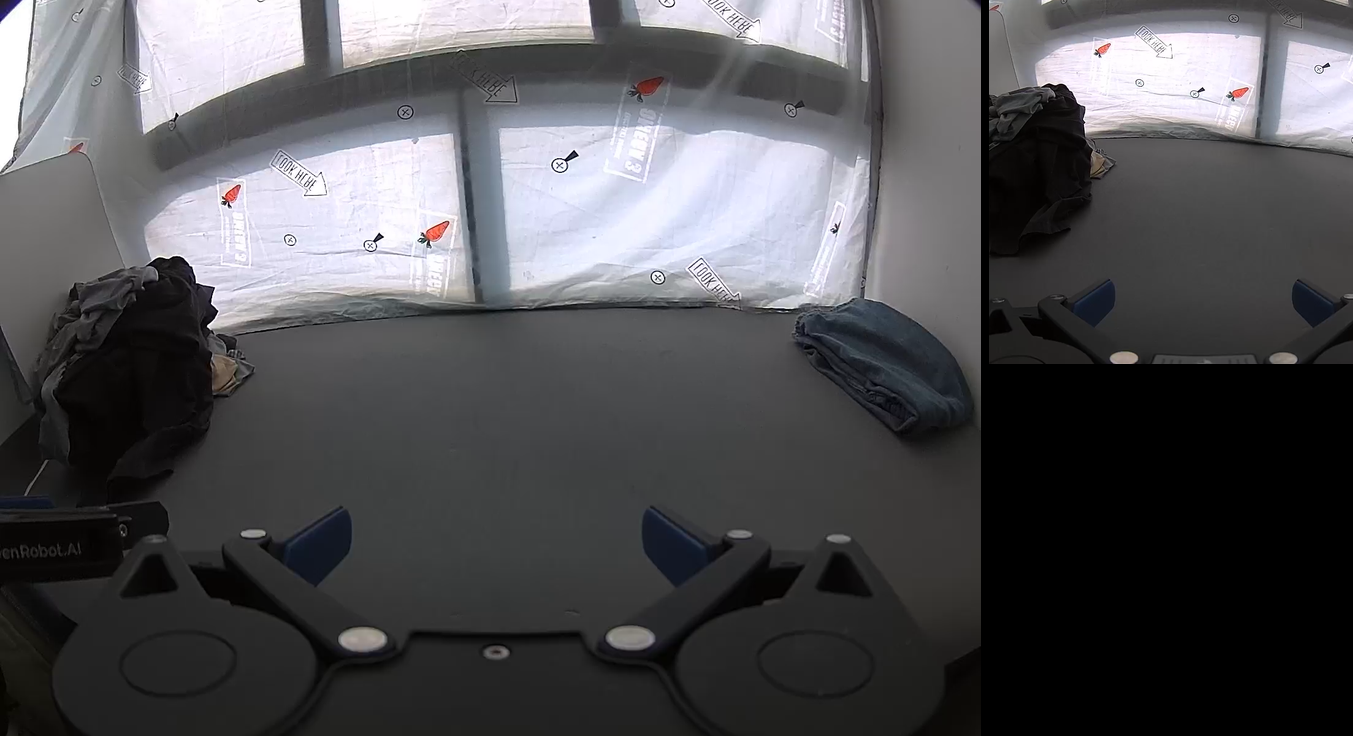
The white printed sheet seen at <1204, 80> has a depth from the camera of 83.0 centimetres.
In this image, the depth of the dark table seen at <1222, 214> is roughly 56.6 centimetres.
The spot at pixel <1168, 361> appears at a camera distance of 5.6 centimetres.
Of the pair the spot at pixel <1173, 333> and the spot at pixel <1123, 79>, the one farther out is the spot at pixel <1123, 79>.
The depth of the spot at pixel <1195, 40> is 75.8 centimetres.
The straight-line distance between the dark table seen at <1222, 214> and the spot at pixel <1123, 79> is 60.7 centimetres.
